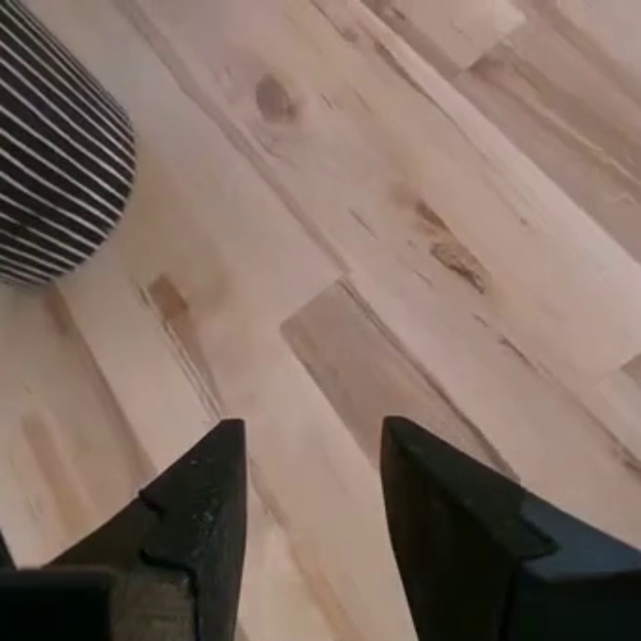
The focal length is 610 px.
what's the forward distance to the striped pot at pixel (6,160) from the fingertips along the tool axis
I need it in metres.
The along-axis distance from the fingertips to the striped pot at pixel (6,160) works out to 0.173 m.
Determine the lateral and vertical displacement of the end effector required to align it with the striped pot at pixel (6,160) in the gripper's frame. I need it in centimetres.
To line the gripper up with the striped pot at pixel (6,160) in its own frame, it should move 11.9 cm to the left and 3.7 cm up.
